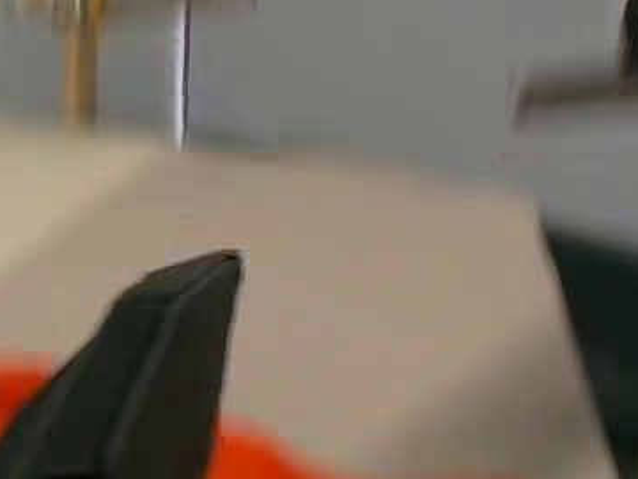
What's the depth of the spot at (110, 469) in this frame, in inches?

Looks like 2.5 inches.

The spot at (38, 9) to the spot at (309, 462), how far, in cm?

My estimate is 51.2 centimeters.

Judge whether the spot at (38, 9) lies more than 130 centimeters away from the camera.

No.

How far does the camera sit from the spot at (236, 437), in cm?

That's 29.8 centimeters.

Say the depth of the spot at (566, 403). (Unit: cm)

About 38.2 centimeters.

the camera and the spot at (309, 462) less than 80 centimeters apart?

Yes.

